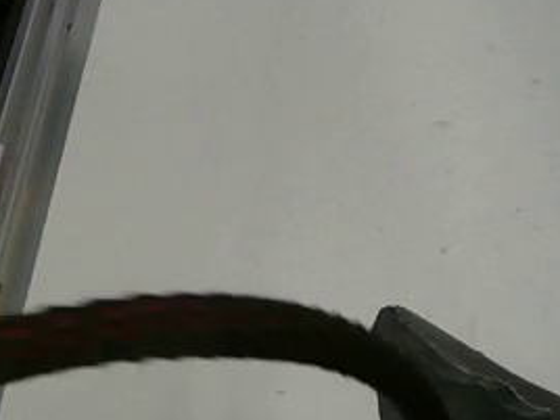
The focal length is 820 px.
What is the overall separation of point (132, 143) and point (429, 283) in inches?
7.16

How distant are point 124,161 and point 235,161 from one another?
6.4cm

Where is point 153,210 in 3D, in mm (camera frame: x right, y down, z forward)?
(-64, 0, 408)

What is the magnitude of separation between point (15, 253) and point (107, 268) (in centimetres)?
6.2

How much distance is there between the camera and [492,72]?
0.398 m

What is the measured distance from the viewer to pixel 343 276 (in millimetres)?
358

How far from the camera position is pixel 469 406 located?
10.9 centimetres

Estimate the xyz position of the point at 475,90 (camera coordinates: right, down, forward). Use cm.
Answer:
(8.9, -5.5, 39.4)

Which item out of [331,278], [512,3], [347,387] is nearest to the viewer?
[347,387]

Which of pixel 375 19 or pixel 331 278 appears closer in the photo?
pixel 331 278

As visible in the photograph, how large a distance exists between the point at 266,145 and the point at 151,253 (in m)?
0.079

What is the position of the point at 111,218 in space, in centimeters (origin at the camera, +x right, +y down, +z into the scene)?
(-8.7, 0.4, 41.4)

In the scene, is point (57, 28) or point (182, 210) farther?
point (57, 28)

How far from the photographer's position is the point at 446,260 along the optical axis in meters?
0.349

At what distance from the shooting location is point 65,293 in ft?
1.295

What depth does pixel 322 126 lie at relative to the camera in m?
0.408

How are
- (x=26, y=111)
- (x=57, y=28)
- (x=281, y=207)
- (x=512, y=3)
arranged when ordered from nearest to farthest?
(x=281, y=207) < (x=512, y=3) < (x=26, y=111) < (x=57, y=28)

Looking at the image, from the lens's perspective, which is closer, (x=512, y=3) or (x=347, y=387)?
(x=347, y=387)

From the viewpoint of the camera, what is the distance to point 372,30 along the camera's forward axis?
1.427 feet

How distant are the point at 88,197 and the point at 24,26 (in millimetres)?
164

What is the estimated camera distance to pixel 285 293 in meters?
0.361

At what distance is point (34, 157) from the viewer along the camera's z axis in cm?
46.1
